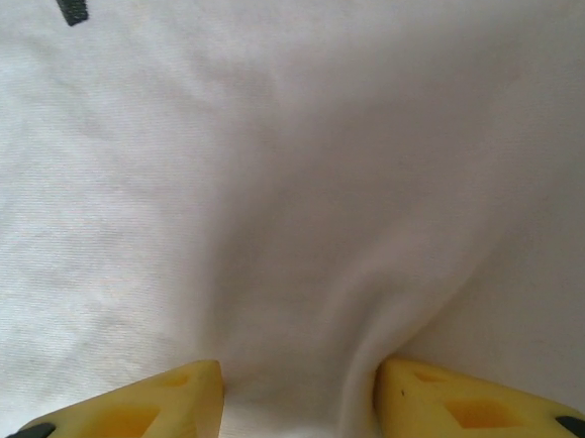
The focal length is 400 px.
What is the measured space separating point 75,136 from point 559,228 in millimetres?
116

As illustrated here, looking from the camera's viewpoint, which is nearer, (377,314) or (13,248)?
(377,314)

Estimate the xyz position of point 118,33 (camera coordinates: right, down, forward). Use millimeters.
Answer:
(-42, -45, 97)

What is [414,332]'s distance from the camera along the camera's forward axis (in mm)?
88

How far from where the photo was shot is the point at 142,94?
97 millimetres

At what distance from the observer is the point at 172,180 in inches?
3.84

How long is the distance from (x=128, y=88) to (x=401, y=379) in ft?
0.30

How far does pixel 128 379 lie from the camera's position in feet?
0.35

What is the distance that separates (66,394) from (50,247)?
4.2 cm

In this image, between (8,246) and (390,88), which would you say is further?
(8,246)

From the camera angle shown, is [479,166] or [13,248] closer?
[479,166]

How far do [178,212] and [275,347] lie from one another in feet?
0.13

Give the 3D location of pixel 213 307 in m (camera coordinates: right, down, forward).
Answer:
(-0.020, 0.022, 0.098)

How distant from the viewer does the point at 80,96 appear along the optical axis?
101mm

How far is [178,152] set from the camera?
3.80 inches

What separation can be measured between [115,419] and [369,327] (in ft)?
0.18

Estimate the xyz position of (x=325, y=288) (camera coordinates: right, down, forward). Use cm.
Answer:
(0.8, 1.6, 9.1)

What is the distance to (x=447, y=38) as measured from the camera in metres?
0.08

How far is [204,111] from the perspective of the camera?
3.70 inches

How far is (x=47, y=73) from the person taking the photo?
0.335ft

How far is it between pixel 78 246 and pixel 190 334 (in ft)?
0.13
